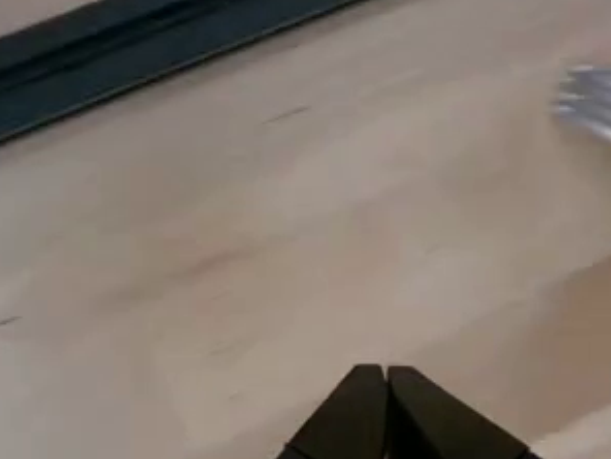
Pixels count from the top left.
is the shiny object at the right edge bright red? no, it's silvery grey
Is the black frame rail located at (48,79) nearer the camera than the spot at pixel (312,362), or is it the reverse? The black frame rail located at (48,79).
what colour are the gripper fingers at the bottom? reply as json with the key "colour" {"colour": "black"}
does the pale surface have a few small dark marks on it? yes, a few thin streaks
